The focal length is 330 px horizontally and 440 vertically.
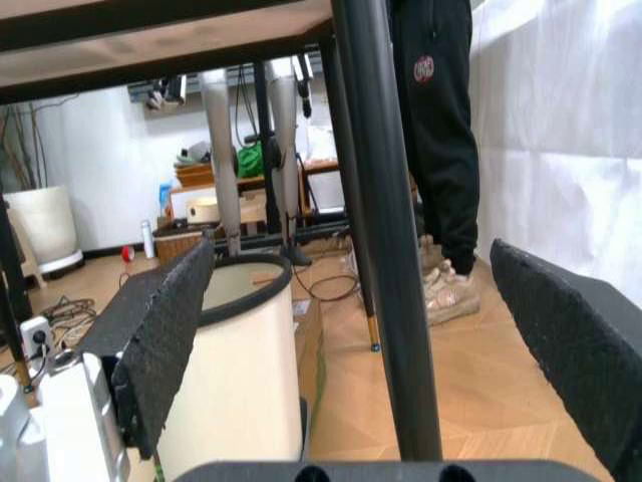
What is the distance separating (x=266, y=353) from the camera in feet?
1.239

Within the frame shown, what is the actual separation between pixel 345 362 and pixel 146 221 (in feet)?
6.776

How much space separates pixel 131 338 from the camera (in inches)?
2.90

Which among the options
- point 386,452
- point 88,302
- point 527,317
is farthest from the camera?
point 88,302

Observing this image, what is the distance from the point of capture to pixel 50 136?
8.339ft

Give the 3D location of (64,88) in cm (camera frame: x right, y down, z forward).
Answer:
(-76.9, -34.3, 96.6)

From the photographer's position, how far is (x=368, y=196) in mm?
298

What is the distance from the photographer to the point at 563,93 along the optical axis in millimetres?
940

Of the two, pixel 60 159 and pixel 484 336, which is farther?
pixel 60 159

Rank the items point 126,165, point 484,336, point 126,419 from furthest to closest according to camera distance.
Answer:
point 126,165
point 484,336
point 126,419

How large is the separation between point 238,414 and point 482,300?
1162 mm

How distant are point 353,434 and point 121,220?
2.605 m

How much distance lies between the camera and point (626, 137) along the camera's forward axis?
2.493ft

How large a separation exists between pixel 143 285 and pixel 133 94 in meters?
2.809

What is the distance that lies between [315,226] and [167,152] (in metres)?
1.405

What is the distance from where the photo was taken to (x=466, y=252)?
1.170 metres

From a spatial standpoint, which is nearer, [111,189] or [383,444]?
[383,444]

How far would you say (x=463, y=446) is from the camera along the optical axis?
72.8 cm

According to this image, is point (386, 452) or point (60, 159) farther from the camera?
point (60, 159)

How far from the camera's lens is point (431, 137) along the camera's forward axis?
3.821 feet

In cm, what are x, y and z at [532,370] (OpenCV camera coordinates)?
(60.0, 27.3, 90.8)

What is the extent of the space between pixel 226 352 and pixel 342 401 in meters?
0.635

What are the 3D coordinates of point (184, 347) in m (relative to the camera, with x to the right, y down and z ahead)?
(-0.041, 0.024, 0.098)
